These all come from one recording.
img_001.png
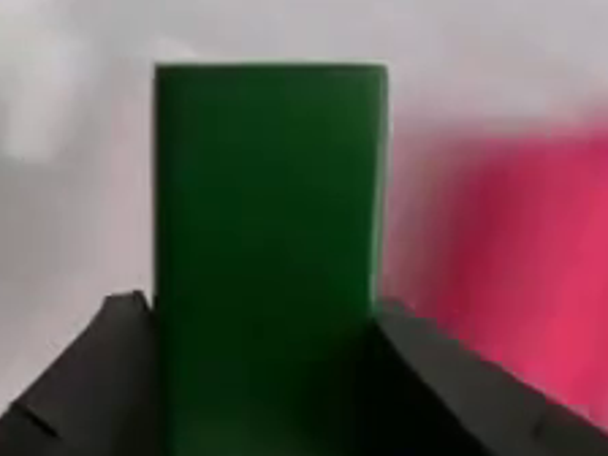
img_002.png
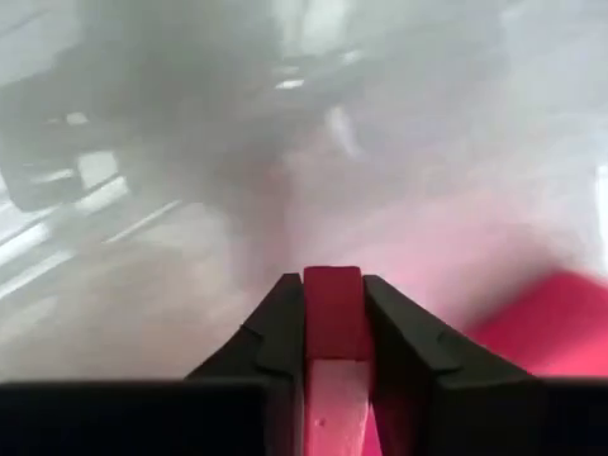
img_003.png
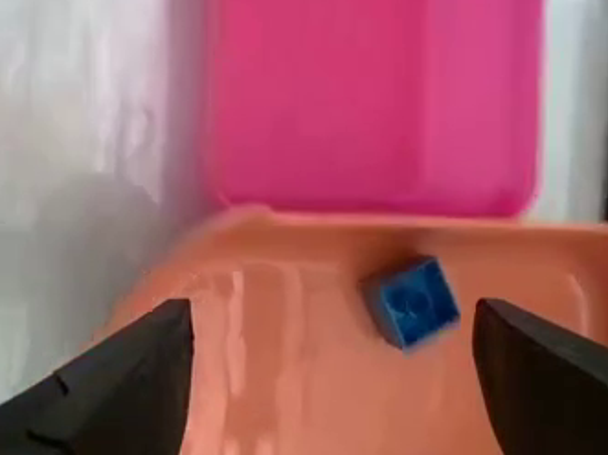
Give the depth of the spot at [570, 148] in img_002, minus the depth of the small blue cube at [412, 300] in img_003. -9.5 centimeters.
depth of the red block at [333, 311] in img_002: Approximately 8.9 centimeters.
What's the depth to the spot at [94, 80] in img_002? Approximately 10.2 centimeters.
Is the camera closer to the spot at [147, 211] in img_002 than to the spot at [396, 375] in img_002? Nope.
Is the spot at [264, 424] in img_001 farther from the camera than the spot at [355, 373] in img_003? Nope.
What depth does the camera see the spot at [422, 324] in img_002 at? Approximately 7.7 centimeters.
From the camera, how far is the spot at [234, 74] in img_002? Approximately 11.3 centimeters.
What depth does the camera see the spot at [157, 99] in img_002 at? Approximately 11.0 centimeters.
